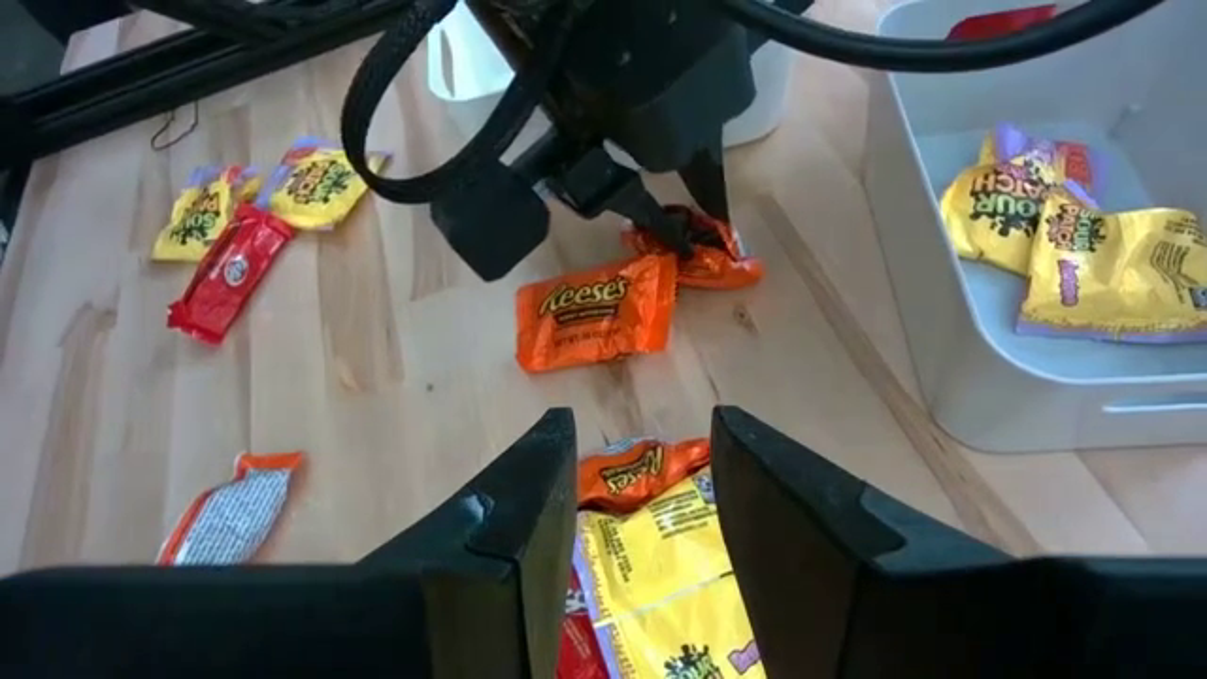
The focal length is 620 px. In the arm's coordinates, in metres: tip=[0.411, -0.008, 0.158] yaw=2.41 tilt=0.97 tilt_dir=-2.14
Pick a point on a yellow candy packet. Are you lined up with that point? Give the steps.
Yellow candy packet: pixel (1117, 289)
Spot straight below the gripper: (715, 598)
Error right in the picture ≈ 0.175 m
Error up in the picture ≈ 0.112 m
Picture right, in the arm's axes = (cos(yaw), sin(yaw)) = (cos(2.41), sin(2.41)) = (-0.744, 0.668)
Picture up, in the arm's axes = (-sin(yaw), cos(yaw)) = (-0.668, -0.744)
Move = error right × picture right + error up × picture up = 0.175 × (-0.744, 0.668) + 0.112 × (-0.668, -0.744) = (-0.205, 0.034) m
Target = tip + move = (0.411, -0.008) + (-0.205, 0.034) = (0.206, 0.026) m
Length of the move = √((-0.205)² + 0.034²) = 0.208 m
Lined up (within 0.02 m)? 0.208 ≥ 0.02, so no
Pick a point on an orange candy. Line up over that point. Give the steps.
Orange candy: pixel (593, 314)
Spot straight below the gripper: (715, 598)
Error right in the picture ≈ -0.046 m
Error up in the picture ≈ 0.129 m
Picture right, in the arm's axes = (cos(yaw), sin(yaw)) = (cos(2.41), sin(2.41)) = (-0.744, 0.668)
Picture up, in the arm's axes = (-sin(yaw), cos(yaw)) = (-0.668, -0.744)
Move = error right × picture right + error up × picture up = -0.046 × (-0.744, 0.668) + 0.129 × (-0.668, -0.744) = (-0.052, -0.127) m
Target = tip + move = (0.411, -0.008) + (-0.052, -0.127) = (0.359, -0.135) m
Length of the move = √((-0.052)² + (-0.127)²) = 0.137 m
Already lined up (within 0.02 m)? 0.137 ≥ 0.02, so no
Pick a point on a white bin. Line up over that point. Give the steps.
White bin: pixel (1025, 393)
Spot straight below the gripper: (715, 598)
Error right in the picture ≈ 0.105 m
Error up in the picture ≈ 0.049 m
Picture right, in the arm's axes = (cos(yaw), sin(yaw)) = (cos(2.41), sin(2.41)) = (-0.744, 0.668)
Picture up, in the arm's axes = (-sin(yaw), cos(yaw)) = (-0.668, -0.744)
Move = error right × picture right + error up × picture up = 0.105 × (-0.744, 0.668) + 0.049 × (-0.668, -0.744) = (-0.111, 0.034) m
Target = tip + move = (0.411, -0.008) + (-0.111, 0.034) = (0.300, 0.026) m
Length of the move = √((-0.111)² + 0.034²) = 0.116 m
Already lined up (within 0.02 m)? 0.116 ≥ 0.02, so no
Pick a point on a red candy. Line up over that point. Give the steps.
Red candy: pixel (236, 263)
Spot straight below the gripper: (715, 598)
Error right in the picture ≈ -0.260 m
Error up in the picture ≈ 0.190 m
Picture right, in the arm's axes = (cos(yaw), sin(yaw)) = (cos(2.41), sin(2.41)) = (-0.744, 0.668)
Picture up, in the arm's axes = (-sin(yaw), cos(yaw)) = (-0.668, -0.744)
Move = error right × picture right + error up × picture up = -0.260 × (-0.744, 0.668) + 0.190 × (-0.668, -0.744) = (0.067, -0.315) m
Target = tip + move = (0.411, -0.008) + (0.067, -0.315) = (0.478, -0.323) m
Length of the move = √(0.067² + (-0.315)²) = 0.322 m
Already lined up (within 0.02 m)? 0.322 ≥ 0.02, so no
